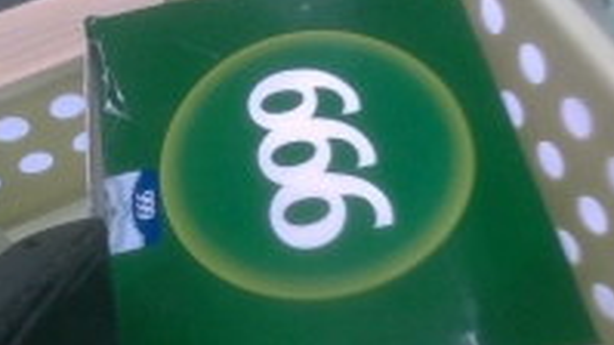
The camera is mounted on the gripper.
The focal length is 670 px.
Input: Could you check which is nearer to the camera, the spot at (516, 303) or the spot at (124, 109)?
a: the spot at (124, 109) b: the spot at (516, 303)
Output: b
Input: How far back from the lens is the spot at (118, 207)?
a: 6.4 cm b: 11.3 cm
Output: b
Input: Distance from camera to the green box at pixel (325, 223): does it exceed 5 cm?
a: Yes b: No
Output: a
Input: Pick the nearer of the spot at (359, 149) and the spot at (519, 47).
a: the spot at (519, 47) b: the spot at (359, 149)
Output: b
